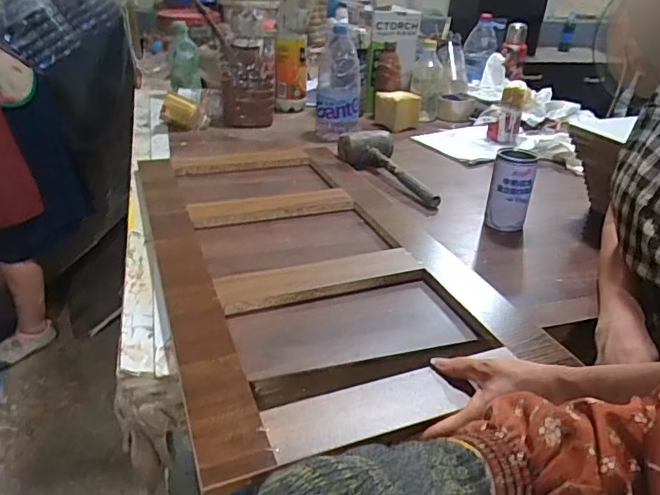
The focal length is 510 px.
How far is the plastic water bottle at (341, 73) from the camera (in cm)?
115.4
